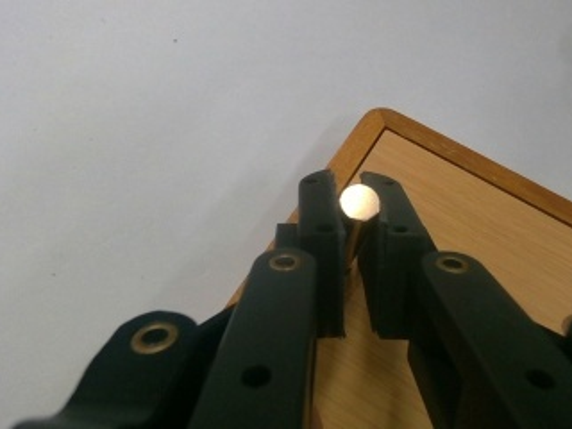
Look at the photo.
Input: At which pixel can you see the board, and how far away, in inches?
Output: (497, 235), 4 in
Input: Camera-to-surface at (524, 65) range in inches? Roughly is fine.
Output: Roughly 7 in from the viewpoint.
